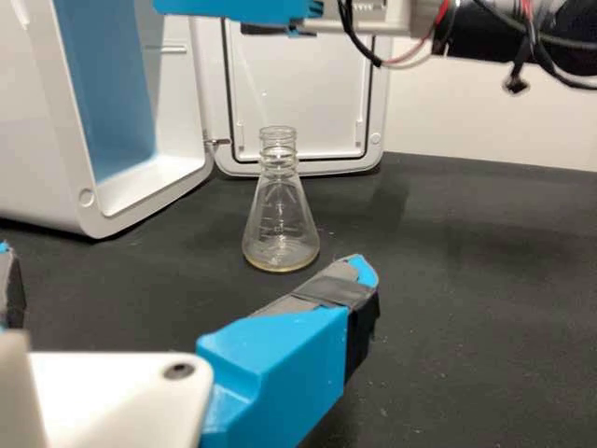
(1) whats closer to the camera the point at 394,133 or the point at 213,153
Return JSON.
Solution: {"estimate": "point at 213,153"}
